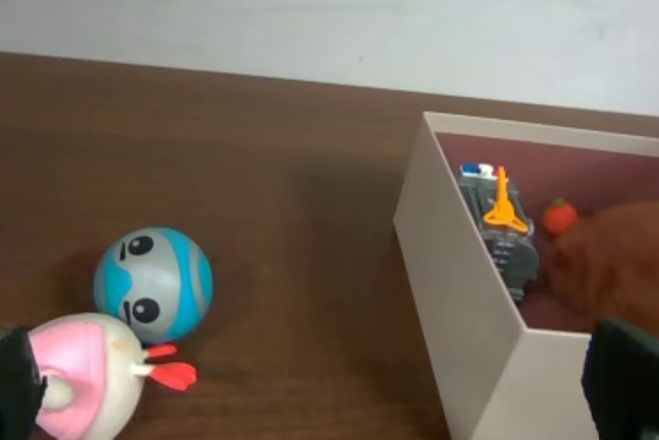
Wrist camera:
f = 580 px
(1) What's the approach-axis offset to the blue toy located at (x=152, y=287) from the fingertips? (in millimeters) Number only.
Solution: 143
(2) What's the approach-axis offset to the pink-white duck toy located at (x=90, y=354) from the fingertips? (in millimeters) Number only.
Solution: 102
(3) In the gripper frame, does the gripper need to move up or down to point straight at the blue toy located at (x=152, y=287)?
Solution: down
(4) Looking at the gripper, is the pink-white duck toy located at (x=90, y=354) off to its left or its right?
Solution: left
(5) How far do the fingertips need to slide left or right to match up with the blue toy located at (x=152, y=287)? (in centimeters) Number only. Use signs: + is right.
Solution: -7.7
